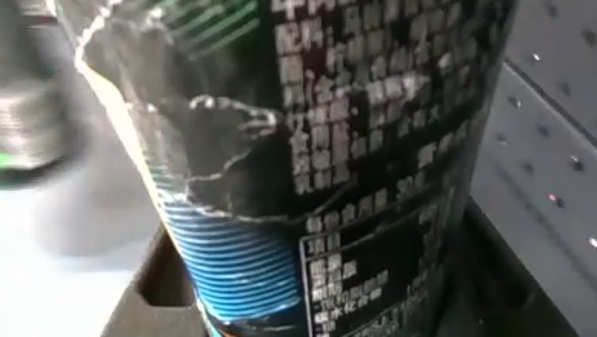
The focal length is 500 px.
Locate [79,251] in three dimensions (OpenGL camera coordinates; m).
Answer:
(-0.119, -0.045, -0.267)

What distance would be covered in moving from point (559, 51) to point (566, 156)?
49 millimetres

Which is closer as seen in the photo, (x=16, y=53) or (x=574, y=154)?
(x=16, y=53)

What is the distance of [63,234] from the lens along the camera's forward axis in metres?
0.273

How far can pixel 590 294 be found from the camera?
23.9 centimetres

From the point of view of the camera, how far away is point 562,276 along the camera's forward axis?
0.254 m

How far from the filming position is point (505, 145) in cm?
28.3

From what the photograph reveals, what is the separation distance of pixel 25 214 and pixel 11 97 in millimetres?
126

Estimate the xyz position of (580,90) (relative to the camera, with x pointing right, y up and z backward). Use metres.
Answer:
(0.125, 0.035, -0.226)

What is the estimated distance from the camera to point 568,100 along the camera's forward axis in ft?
0.766

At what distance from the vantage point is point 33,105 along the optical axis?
183mm

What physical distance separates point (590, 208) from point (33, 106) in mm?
239

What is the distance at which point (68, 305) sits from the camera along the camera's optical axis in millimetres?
246

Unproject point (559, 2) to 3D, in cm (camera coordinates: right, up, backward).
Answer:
(11.8, 7.5, -23.0)

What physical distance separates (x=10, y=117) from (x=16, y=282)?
4.40 inches

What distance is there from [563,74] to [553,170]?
4.7 centimetres

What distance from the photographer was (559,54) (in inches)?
9.27

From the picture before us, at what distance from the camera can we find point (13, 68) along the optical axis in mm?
174

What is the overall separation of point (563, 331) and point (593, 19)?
0.591 ft
